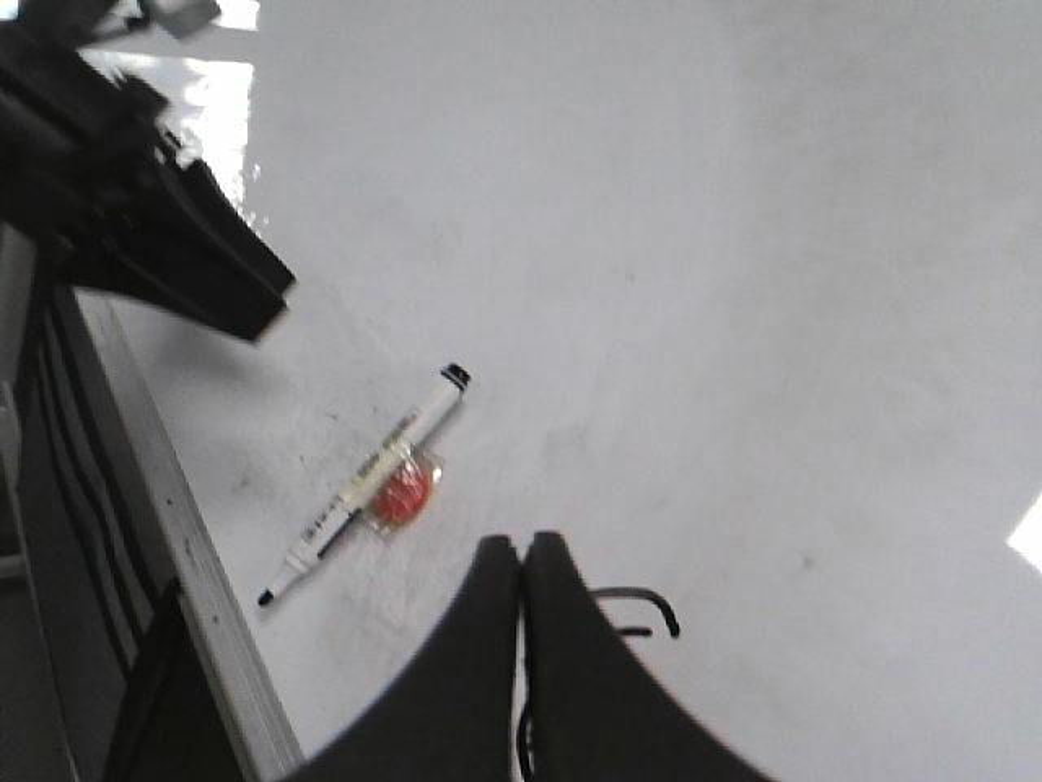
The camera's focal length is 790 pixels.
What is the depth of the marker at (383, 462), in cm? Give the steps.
Actual size ≈ 14.1 cm
Opposite edges: (261, 605), (464, 369)
Size in the image = √((464 - 261)² + (605 - 369)²) = 311 px
Depth = focal length × actual size / size in the image = 790 × 14.1 / 311 = 35.8 cm
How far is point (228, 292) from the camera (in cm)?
30.5
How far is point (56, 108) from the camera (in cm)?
26.9
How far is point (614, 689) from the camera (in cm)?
7.4
